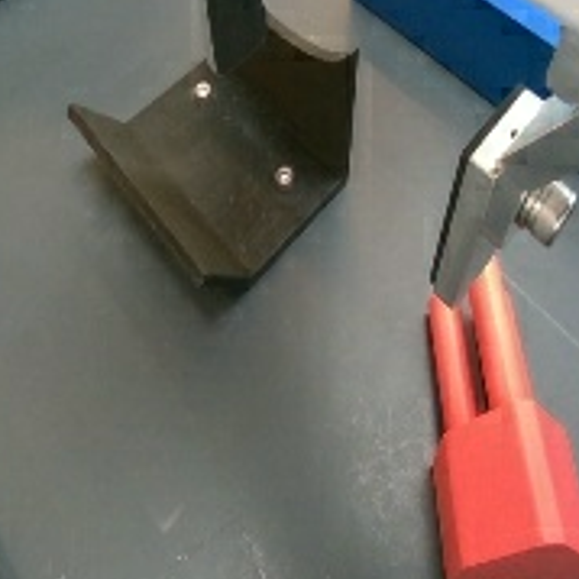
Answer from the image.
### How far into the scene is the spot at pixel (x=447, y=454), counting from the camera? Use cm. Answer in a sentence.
Relative to the camera, the spot at pixel (x=447, y=454) sits at a depth of 21.0 cm.

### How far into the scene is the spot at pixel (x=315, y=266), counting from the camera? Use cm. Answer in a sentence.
Relative to the camera, the spot at pixel (x=315, y=266) sits at a depth of 27.8 cm.

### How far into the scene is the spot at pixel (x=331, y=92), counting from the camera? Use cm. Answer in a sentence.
Relative to the camera, the spot at pixel (x=331, y=92) sits at a depth of 25.8 cm.

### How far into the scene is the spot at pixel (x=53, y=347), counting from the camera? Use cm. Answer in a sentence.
Relative to the camera, the spot at pixel (x=53, y=347) sits at a depth of 26.3 cm.

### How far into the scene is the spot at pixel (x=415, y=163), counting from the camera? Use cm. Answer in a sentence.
Relative to the camera, the spot at pixel (x=415, y=163) sits at a depth of 30.5 cm.

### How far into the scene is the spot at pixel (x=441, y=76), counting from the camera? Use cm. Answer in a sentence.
Relative to the camera, the spot at pixel (x=441, y=76) sits at a depth of 33.4 cm.

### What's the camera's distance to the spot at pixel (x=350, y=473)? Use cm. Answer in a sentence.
The depth of the spot at pixel (x=350, y=473) is 23.5 cm.

